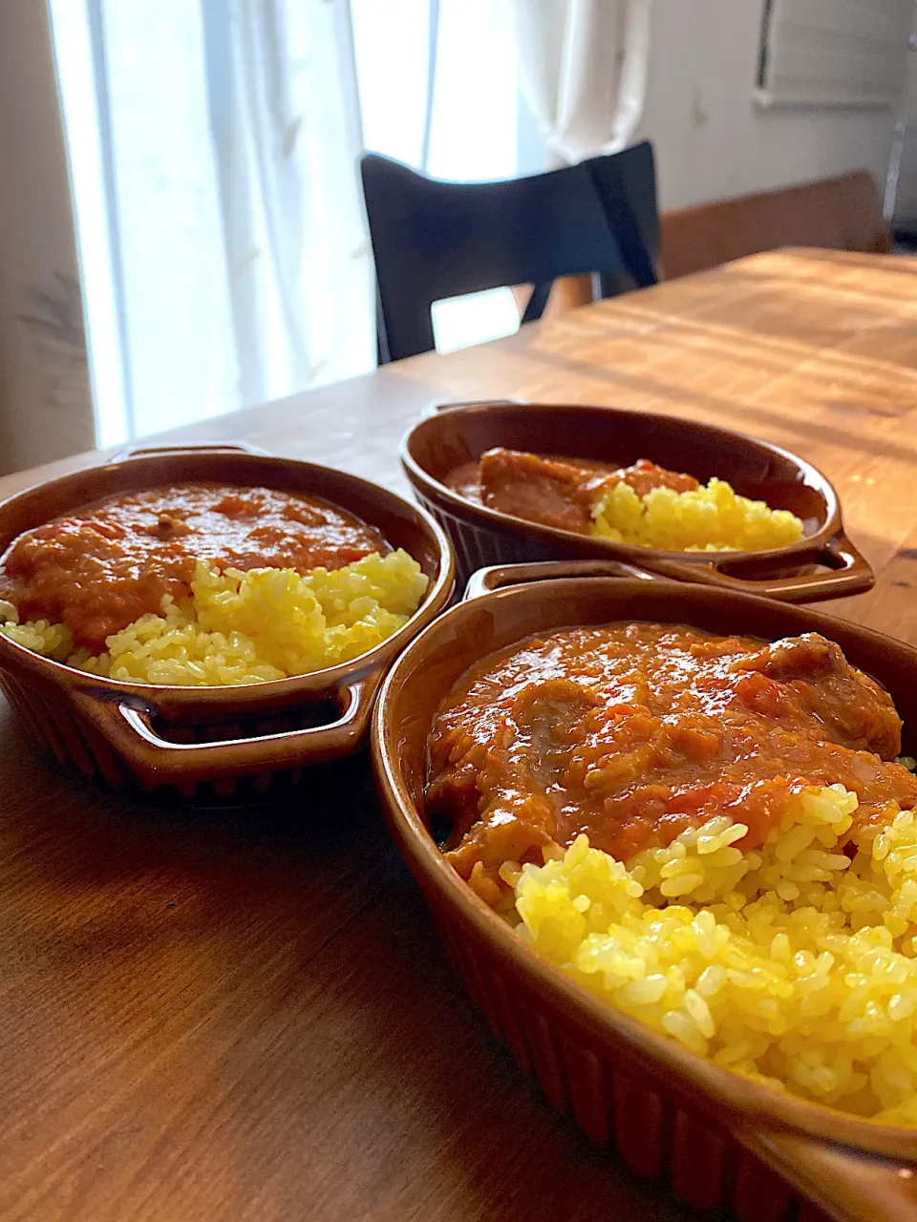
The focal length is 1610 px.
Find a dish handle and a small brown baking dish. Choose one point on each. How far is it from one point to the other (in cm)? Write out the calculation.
Dish handle: at (227, 753), depth ≈ 43.3 cm
Small brown baking dish: at (625, 446), depth ≈ 67.9 cm
Difference in the image plane ≈ 17.0 cm
Depth difference = 67.9 − 43.3 = 24.6 cm
Distance = √(difference in the image plane² + depth difference²) = √(17.0² + 24.6²) = 29.9 cm
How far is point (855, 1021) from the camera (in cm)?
38.6
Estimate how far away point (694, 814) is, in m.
0.437
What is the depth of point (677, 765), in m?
0.453
